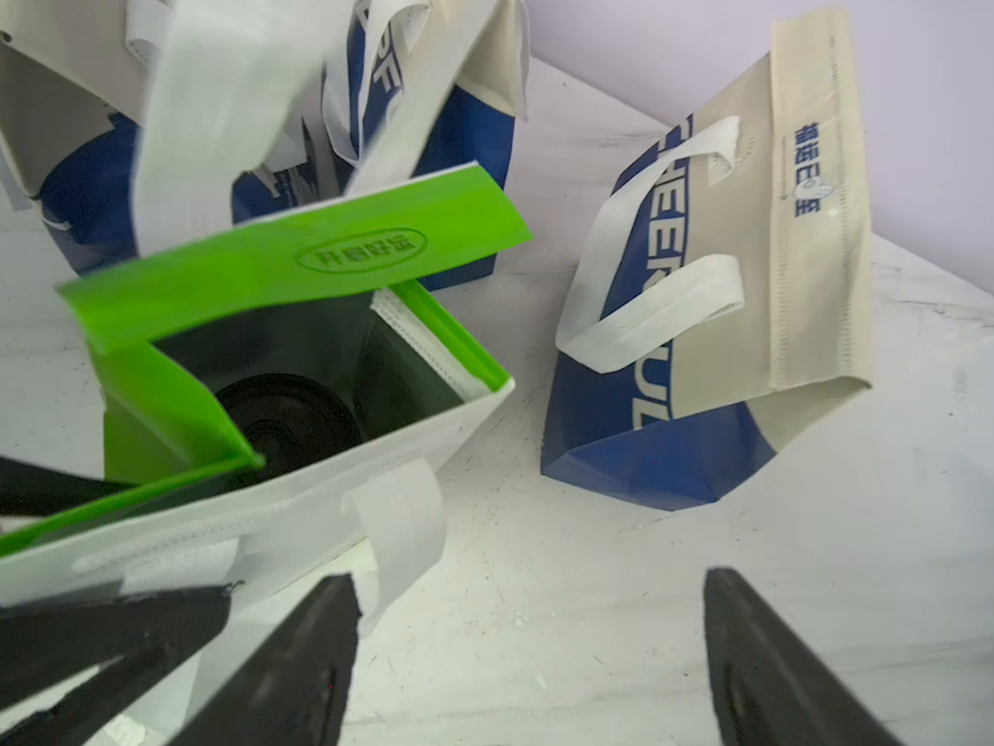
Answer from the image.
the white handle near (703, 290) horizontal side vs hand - right
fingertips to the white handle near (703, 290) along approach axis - 14 cm
